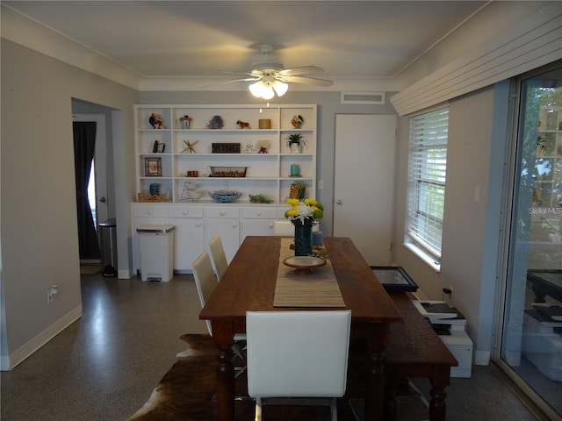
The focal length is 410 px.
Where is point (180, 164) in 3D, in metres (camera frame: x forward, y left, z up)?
(5.53, 1.34, 0.62)

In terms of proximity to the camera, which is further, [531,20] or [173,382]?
[173,382]

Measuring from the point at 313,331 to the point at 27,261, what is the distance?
8.15 feet

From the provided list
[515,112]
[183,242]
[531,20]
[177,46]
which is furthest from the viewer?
[183,242]

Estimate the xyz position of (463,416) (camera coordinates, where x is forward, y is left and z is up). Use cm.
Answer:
(244, -108, -122)

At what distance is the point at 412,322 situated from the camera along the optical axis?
2.64m

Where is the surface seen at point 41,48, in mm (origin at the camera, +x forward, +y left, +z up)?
(3256, 1882, 1274)

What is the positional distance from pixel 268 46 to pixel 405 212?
8.44ft

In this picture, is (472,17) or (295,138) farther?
(295,138)

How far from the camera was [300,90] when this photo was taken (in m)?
5.23

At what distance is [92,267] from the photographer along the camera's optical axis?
566cm

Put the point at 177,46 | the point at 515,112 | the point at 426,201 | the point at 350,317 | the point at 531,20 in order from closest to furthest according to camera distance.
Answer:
the point at 350,317 → the point at 531,20 → the point at 515,112 → the point at 177,46 → the point at 426,201

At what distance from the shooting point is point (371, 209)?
211 inches

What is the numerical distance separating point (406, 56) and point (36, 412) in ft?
13.5

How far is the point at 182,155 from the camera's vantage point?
5.48m

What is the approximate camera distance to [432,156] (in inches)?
164

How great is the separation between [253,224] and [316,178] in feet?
3.30

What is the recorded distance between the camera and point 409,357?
220cm

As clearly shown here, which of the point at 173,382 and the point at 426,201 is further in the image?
the point at 426,201

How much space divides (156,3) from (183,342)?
2.52 m

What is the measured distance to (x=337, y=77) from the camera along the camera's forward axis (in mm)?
5020

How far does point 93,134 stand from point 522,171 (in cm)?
499

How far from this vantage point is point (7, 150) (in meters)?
2.90
